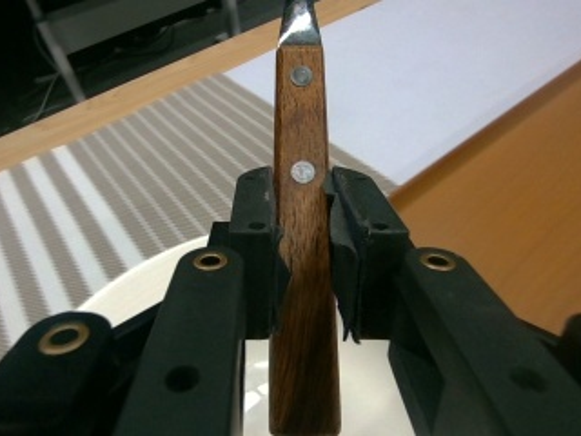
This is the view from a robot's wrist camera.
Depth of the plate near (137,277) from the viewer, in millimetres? 176 millimetres
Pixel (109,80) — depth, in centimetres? 154.9 centimetres
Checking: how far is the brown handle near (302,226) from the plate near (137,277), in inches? 4.1 inches
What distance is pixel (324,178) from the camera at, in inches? 4.5 inches
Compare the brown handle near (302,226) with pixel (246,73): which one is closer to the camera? the brown handle near (302,226)
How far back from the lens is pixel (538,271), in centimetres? 20.2 centimetres
